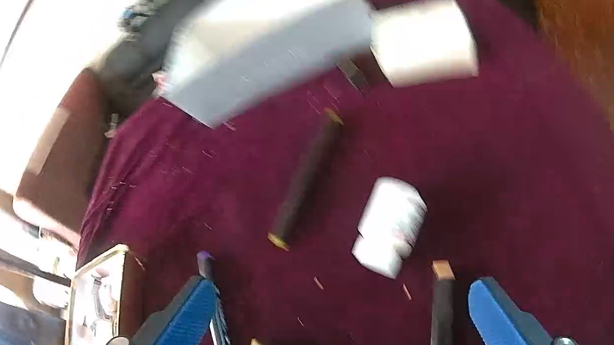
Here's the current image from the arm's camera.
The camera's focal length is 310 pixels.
The white pill bottle at pixel (395, 211) stays where it is. Does the maroon cloth at pixel (536, 198) need to be moved left or right to reach it?
left

Is the 20 mm opening of the gripper wide enough for the white pill bottle at pixel (395, 211)?
no

